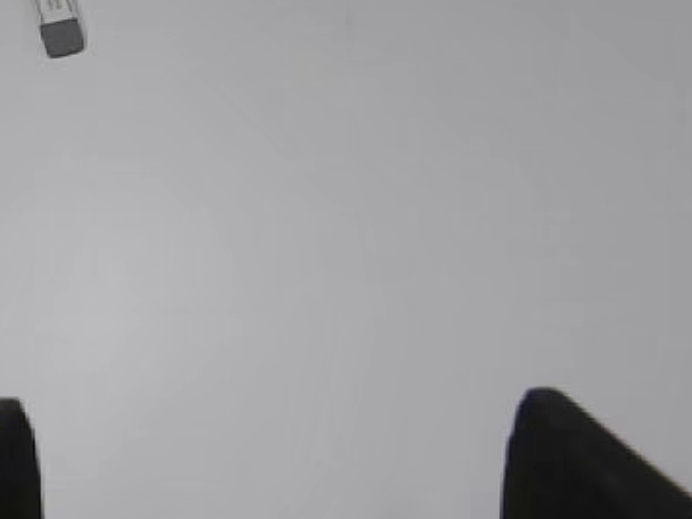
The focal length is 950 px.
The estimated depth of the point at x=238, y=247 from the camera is 34.9 cm.
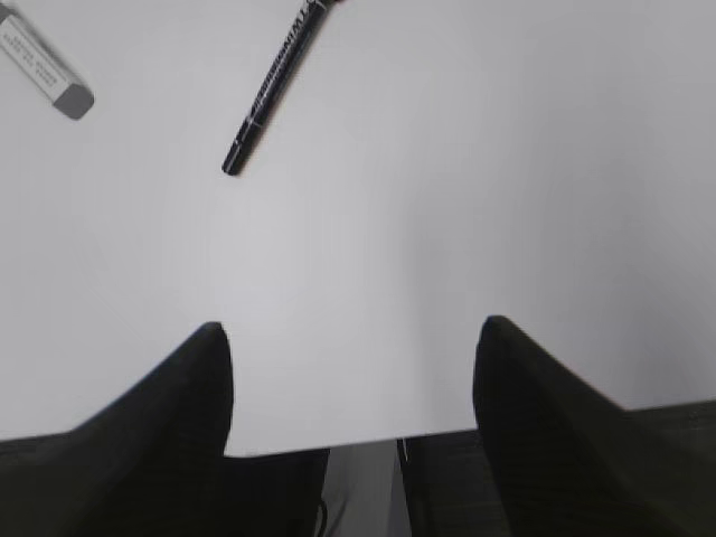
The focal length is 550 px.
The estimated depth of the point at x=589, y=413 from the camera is 8.2 cm.
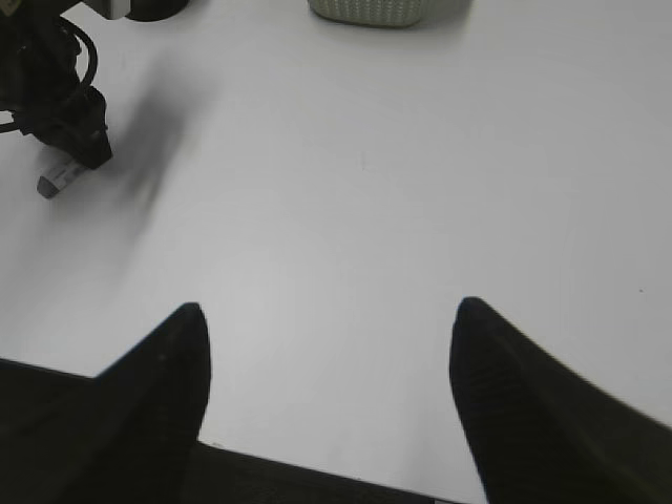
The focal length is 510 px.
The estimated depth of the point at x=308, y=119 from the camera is 44.2 cm.
